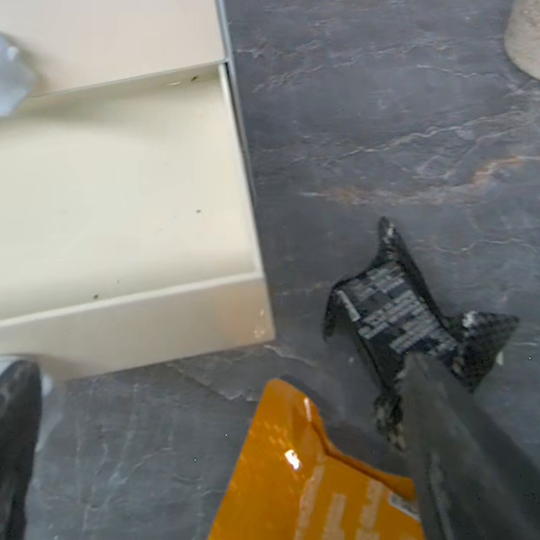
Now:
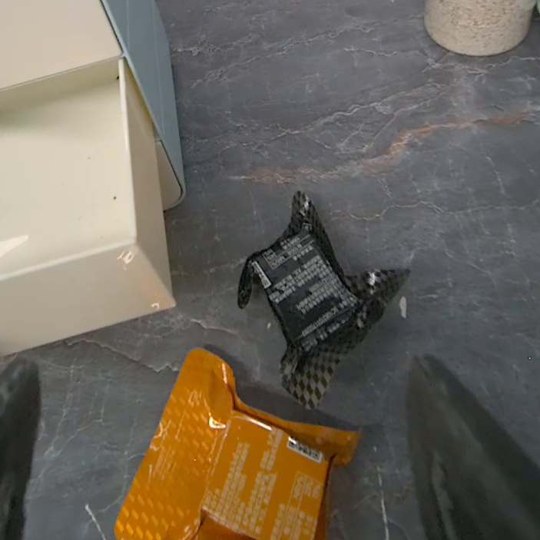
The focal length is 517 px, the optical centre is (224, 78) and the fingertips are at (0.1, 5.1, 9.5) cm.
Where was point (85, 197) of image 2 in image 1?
[168, 208]
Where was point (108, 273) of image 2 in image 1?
[220, 303]
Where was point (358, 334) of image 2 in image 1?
[459, 382]
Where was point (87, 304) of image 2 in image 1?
[186, 331]
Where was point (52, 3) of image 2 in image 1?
out of view
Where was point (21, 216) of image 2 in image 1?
[102, 223]
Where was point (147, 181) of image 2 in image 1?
[249, 200]
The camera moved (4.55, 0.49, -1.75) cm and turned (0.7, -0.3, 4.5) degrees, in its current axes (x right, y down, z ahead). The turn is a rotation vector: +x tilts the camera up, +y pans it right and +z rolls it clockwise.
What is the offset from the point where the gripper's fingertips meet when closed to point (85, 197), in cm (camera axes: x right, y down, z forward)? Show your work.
Match in image 1: (168, 208)
Lens distortion: small
Corrected for the turn = (168, 208) rotated by (-0.7, 0.3, -4.5) degrees = (181, 219)
Parallax in x = 181 - 85 = 96 px
Pixels from centre = 181 - 224 = -43 px
Depth = (focal length * move right - pixels from centre * move ahead) / parallax = (517 * 4.55 - (-43) * (-1.75)) / 96 = (2352.35 - 75.25) / 96 = 2277.1 / 96 = 23.7 cm
Right of the camera ≈ -6.3 cm
Down from the camera ≈ 5.1 cm
Offset = (right, down, depth) - fingertips = (-6.3, 5.1, 23.7) - (0.1, 5.1, 9.5) = (-6.4, 0.0, 14.2) cm
Would the fingertips close on that exact spot? no
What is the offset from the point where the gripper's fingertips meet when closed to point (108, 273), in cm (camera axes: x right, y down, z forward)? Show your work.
Match in image 1: (220, 303)
Lens distortion: small
Corrected for the turn = (220, 303) rotated by (-0.7, 0.3, -4.5) degrees = (241, 310)
Parallax in x = 241 - 108 = 133 px
Pixels from centre = 241 - 224 = 17 px
Depth = (focal length * move right - pixels from centre * move ahead) / parallax = (517 * 4.55 - 17 * (-1.75)) / 133 = (2352.35 - (-29.75)) / 133 = 2382.1 / 133 = 17.9 cm
Right of the camera ≈ -4.0 cm
Down from the camera ≈ 6.3 cm
Offset = (right, down, depth) - fingertips = (-4.0, 6.3, 17.9) - (0.1, 5.1, 9.5) = (-4.1, 1.2, 8.4) cm
Would the fingertips close on that exact spot? no
